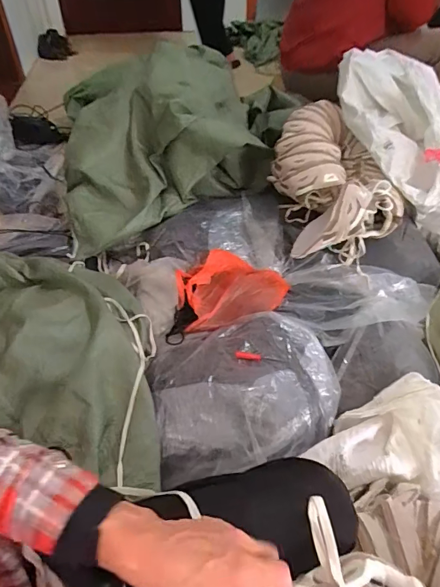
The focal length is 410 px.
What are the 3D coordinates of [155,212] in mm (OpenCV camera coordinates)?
(-180, -226, 1143)

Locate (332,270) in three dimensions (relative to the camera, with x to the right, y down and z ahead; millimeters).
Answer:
(284, -58, 1030)

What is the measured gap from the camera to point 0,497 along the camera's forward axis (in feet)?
0.992

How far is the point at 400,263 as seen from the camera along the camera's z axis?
1103 mm

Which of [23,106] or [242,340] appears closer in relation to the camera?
[242,340]

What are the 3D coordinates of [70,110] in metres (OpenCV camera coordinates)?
(-0.643, -0.785, 1.753)

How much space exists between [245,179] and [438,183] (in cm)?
51.2

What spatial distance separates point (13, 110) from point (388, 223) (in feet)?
5.726

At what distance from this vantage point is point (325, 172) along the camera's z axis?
3.257 feet

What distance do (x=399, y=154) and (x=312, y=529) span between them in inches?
36.65

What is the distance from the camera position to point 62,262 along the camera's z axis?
3.478 ft

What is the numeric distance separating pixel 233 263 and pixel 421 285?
50.1 cm

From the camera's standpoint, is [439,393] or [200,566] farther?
[439,393]

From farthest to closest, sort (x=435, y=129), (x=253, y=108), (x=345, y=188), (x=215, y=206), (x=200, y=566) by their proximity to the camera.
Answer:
(x=253, y=108), (x=215, y=206), (x=435, y=129), (x=345, y=188), (x=200, y=566)

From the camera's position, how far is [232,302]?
0.964 meters

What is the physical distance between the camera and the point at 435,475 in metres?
0.694

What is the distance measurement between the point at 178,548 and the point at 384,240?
3.197ft

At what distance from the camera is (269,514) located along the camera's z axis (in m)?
0.406

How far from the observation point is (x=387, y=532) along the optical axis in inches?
18.38

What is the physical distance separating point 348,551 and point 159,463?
1.205ft

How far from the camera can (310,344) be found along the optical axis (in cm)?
85.6

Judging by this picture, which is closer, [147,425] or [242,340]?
[147,425]

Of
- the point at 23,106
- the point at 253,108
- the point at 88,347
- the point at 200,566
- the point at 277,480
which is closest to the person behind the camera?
the point at 200,566
